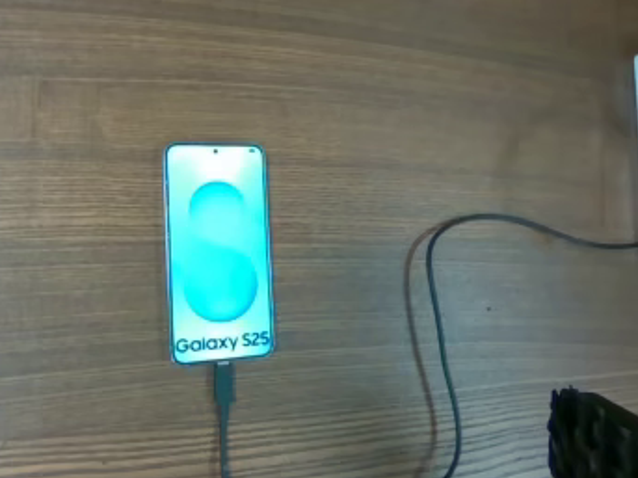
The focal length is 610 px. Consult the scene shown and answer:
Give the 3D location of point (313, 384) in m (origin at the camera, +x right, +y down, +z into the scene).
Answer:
(-0.005, 0.103, 0.436)

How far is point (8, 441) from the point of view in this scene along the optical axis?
0.355m

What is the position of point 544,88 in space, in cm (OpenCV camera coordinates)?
(20.0, -13.5, 54.2)

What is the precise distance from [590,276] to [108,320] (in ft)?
1.344

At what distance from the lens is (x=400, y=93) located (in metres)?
0.481

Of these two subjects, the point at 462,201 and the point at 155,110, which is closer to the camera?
the point at 155,110

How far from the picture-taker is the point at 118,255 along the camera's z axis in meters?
0.386

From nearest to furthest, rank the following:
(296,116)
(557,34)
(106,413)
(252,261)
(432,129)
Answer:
(106,413), (252,261), (296,116), (432,129), (557,34)

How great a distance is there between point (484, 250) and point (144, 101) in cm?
29.3

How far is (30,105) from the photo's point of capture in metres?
0.369

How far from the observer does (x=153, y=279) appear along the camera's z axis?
395 millimetres

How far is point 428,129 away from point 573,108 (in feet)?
0.523

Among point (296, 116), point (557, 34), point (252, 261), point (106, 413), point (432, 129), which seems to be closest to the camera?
point (106, 413)

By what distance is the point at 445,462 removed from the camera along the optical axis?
47.7 centimetres

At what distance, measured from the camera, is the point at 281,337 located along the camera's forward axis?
0.428 m

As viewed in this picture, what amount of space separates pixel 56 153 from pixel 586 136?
452 millimetres

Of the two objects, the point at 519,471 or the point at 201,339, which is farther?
the point at 519,471

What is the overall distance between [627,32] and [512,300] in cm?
29.8

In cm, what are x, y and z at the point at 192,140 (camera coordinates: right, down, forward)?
(-8.8, -6.8, 41.0)

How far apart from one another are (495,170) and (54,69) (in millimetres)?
352

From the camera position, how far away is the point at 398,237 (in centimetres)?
47.2

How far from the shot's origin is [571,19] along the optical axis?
56.1 cm

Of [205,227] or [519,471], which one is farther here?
[519,471]
